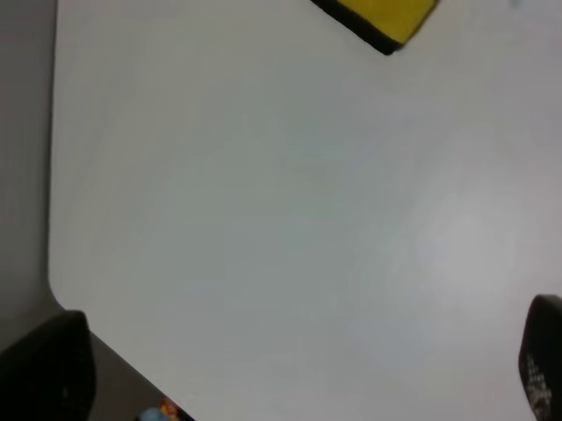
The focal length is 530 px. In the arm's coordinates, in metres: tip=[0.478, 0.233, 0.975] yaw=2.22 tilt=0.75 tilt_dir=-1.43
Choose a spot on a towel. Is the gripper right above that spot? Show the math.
Towel: pixel (382, 17)
Where the gripper would land: (540, 247)
Offset right in the image ~ -0.093 m
Offset up in the image ~ 0.137 m
Image right, in the arm's axes = (cos(yaw), sin(yaw)) = (cos(2.22), sin(2.22)) = (-0.605, 0.797)
Image up, in the arm's axes = (-sin(yaw), cos(yaw)) = (-0.797, -0.605)
Move = offset right * image right + offset up * image up = -0.093 * (-0.605, 0.797) + 0.137 * (-0.797, -0.605) = (-0.053, -0.157) m
Target = tip + move = (0.478, 0.233) + (-0.053, -0.157) = (0.425, 0.076) m
Length of the move = sqrt((-0.053)**2 + (-0.157)**2) = 0.166 m
Lined up (within 0.02 m)? 0.166 >= 0.02, so no
